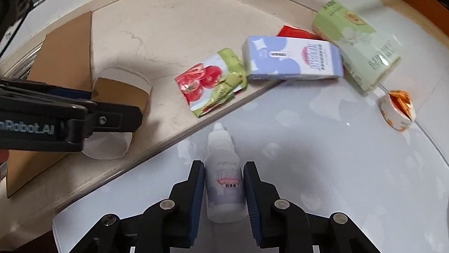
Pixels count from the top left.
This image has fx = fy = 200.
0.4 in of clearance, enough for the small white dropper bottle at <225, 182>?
No
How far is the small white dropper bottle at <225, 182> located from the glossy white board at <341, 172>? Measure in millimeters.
~99 mm
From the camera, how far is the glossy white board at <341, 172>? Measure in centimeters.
13.3 cm or so.
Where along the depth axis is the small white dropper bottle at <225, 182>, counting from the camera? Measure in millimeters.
Its depth is about 105 mm.
